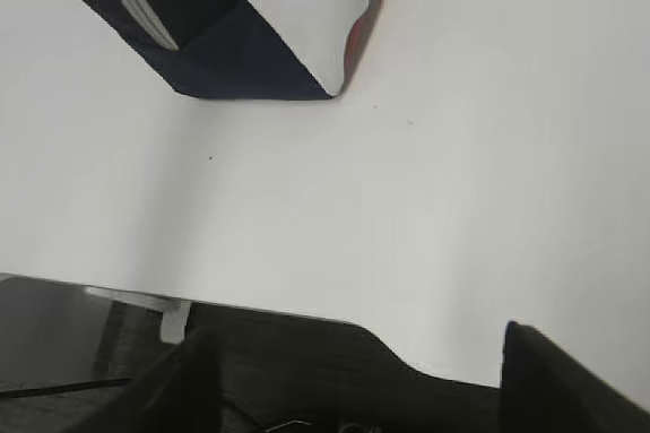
Aligning with the bag at x=217, y=50. Lateral correction? Vertical correction?
(A) left: 9 cm and down: 4 cm
(B) right: 9 cm and down: 4 cm
(C) right: 9 cm and up: 4 cm
(D) left: 9 cm and up: 4 cm
Answer:
D
How much more forward travel do the fingers need to be level with the bag at x=217, y=50?
(A) 30 cm
(B) 18 cm
Answer:
A
